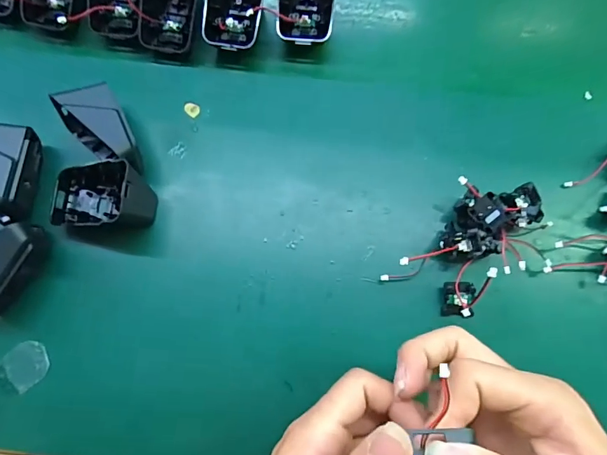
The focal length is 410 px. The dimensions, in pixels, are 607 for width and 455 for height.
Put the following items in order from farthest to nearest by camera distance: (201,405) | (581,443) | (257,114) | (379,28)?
1. (379,28)
2. (257,114)
3. (201,405)
4. (581,443)

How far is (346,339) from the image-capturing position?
0.292 meters

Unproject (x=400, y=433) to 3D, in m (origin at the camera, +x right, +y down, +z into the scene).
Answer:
(0.038, 0.081, 0.157)

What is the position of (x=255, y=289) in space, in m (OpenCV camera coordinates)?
(-0.035, 0.044, 0.287)

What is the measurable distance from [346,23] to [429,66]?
8.0 centimetres

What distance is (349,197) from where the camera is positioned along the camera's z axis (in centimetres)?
30.5

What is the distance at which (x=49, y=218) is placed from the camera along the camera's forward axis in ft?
0.937

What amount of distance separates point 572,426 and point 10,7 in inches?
18.49

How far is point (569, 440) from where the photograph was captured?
166 millimetres

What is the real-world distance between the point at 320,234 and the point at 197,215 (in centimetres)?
9.2

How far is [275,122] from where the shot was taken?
12.65 inches

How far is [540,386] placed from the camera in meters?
0.178

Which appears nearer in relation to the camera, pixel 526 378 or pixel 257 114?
pixel 526 378

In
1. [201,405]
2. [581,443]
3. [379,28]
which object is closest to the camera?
[581,443]

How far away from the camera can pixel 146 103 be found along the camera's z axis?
1.097 ft

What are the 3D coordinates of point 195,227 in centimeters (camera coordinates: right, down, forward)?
(-8.0, 0.0, 30.0)

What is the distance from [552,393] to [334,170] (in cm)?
19.7

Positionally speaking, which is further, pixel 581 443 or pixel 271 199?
pixel 271 199

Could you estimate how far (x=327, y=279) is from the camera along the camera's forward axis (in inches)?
11.45

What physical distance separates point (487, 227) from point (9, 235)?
0.310m

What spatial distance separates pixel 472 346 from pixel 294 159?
0.180 meters

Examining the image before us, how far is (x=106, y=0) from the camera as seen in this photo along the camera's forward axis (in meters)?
0.338

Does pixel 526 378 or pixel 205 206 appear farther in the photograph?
pixel 205 206
